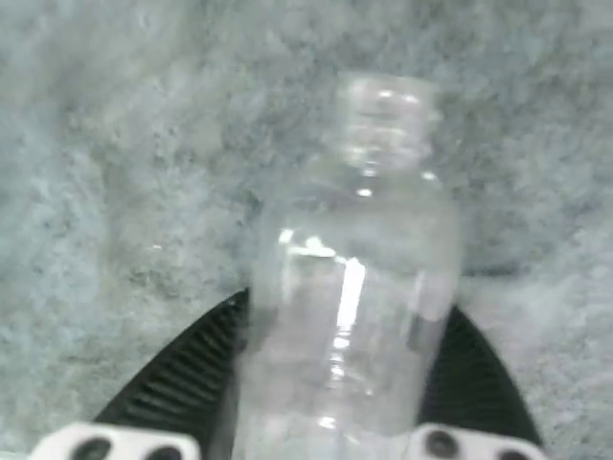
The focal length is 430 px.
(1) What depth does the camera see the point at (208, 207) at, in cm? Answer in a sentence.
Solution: The depth is 11.5 centimetres.
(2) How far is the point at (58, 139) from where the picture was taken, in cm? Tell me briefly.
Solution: 10.6 centimetres or so.
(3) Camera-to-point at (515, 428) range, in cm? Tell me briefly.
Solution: Close to 8.1 centimetres.
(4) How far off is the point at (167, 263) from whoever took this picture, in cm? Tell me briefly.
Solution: Approximately 12.1 centimetres.
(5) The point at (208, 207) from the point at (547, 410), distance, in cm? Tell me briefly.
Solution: roughly 13.1 centimetres
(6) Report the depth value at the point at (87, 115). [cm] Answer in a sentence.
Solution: It's 10.4 centimetres away.
